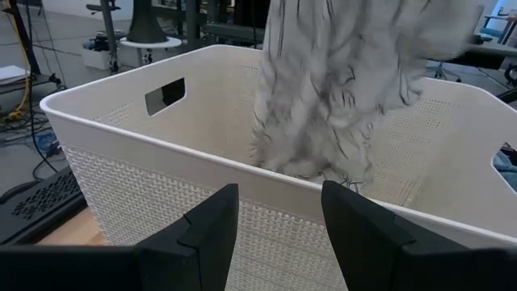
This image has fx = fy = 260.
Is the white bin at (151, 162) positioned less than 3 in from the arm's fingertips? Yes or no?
No.

